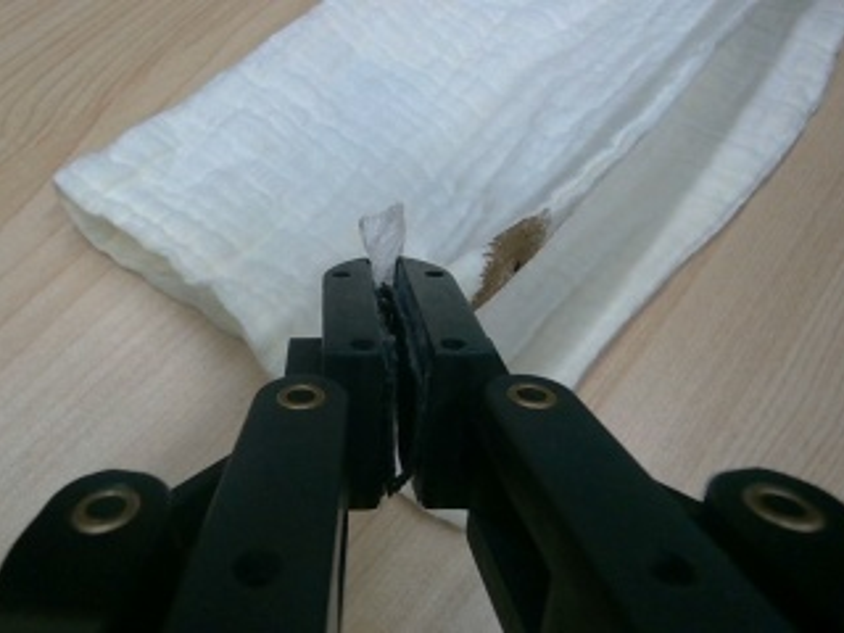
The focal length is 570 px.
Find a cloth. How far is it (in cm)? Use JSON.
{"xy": [571, 127], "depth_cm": 18.8}
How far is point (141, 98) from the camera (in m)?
0.19
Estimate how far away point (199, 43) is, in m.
0.20
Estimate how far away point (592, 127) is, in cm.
19.0
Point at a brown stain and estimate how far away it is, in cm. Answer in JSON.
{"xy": [518, 241], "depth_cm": 16.6}
